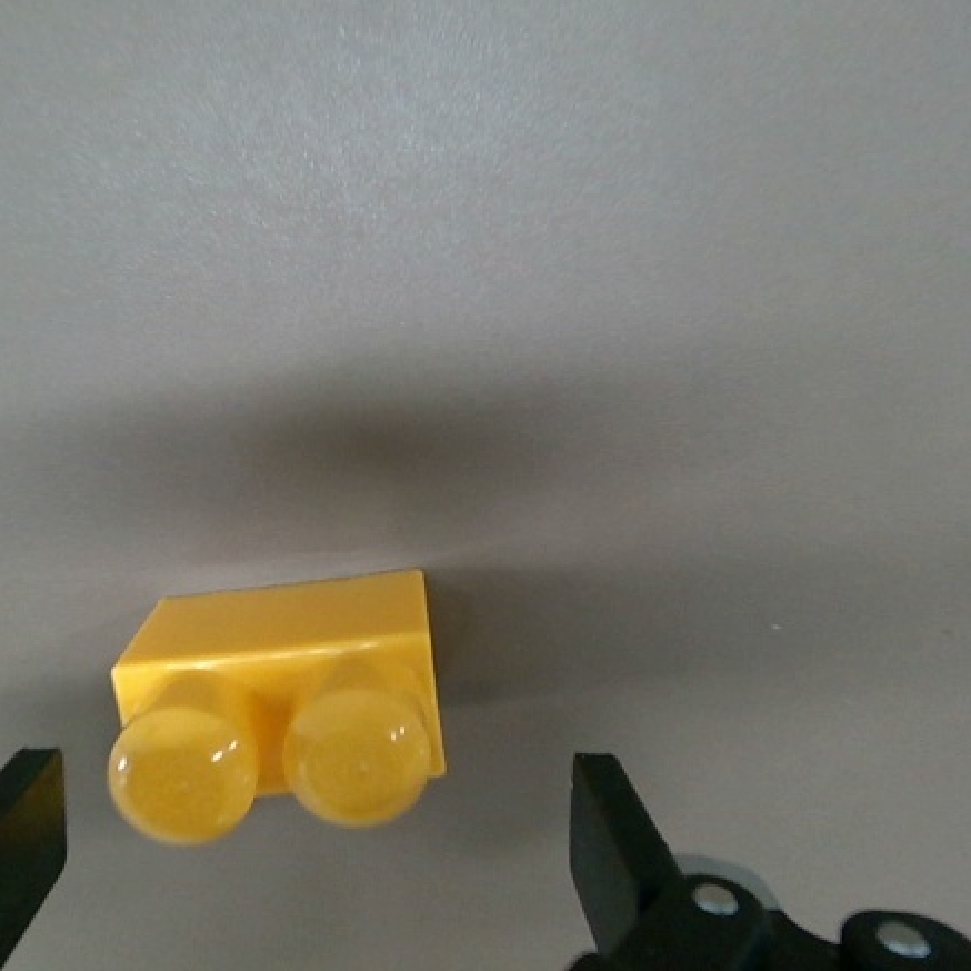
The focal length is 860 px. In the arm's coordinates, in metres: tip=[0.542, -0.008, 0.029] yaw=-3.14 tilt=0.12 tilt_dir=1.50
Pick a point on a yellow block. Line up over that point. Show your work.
Yellow block: pixel (292, 694)
Going straight down, the gripper lands at: (321, 772)
Offset right in the picture ≈ -0.006 m
Offset up in the picture ≈ 0.013 m
Picture right, in the arm's axes = (cos(yaw), sin(yaw)) = (cos(-3.14), sin(-3.14)) = (-1.000, -0.002)
Picture up, in the arm's axes = (-sin(yaw), cos(yaw)) = (0.002, -1.000)
Move = offset right × picture right + offset up × picture up = -0.006 × (-1.000, -0.002) + 0.013 × (0.002, -1.000) = (0.006, -0.013) m
Goal = tip + move = (0.542, -0.008) + (0.006, -0.013) = (0.548, -0.021) m
Distance to move = √(0.006² + (-0.013)²) = 0.014 m
Lined up already (within 0.02 m)? 0.014 < 0.02, so yes
